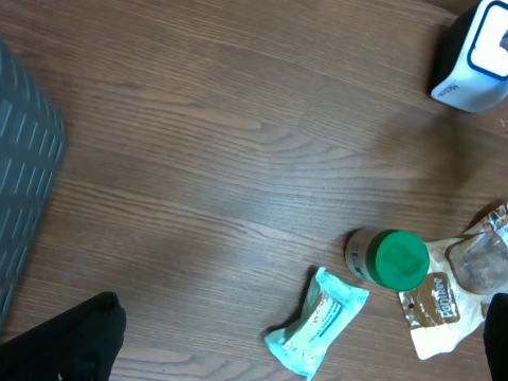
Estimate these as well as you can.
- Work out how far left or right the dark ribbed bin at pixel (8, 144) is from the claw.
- Around 20.9 centimetres to the left.
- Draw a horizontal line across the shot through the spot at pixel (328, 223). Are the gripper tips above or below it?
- In the shot, the gripper tips are below the spot at pixel (328, 223).
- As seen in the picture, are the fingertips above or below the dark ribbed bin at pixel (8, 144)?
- The fingertips appear below the dark ribbed bin at pixel (8, 144) in the picture.
